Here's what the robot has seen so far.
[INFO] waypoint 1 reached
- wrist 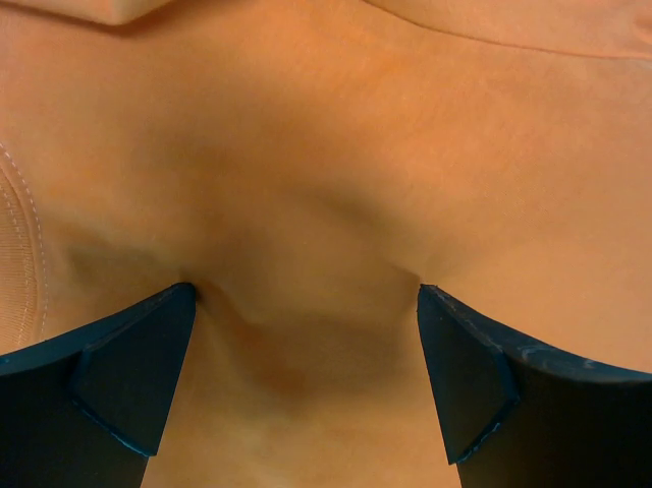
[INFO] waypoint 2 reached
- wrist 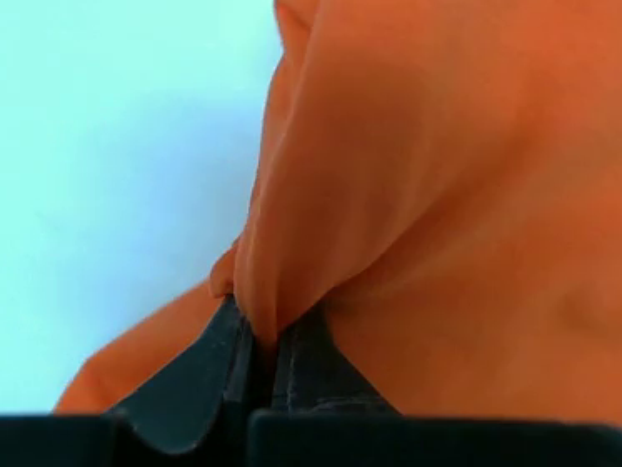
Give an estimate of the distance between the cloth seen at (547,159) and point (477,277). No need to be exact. 0.04 m.
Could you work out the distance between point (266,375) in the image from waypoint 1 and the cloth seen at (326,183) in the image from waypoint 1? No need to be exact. 0.08 m.
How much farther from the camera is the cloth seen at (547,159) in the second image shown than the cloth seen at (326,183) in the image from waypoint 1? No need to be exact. 0.03 m.
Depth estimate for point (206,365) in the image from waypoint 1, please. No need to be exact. 0.16 m.
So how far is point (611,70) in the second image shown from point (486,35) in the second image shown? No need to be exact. 0.04 m.
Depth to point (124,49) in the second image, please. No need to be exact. 0.23 m.
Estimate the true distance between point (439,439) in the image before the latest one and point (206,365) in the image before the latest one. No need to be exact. 0.11 m.
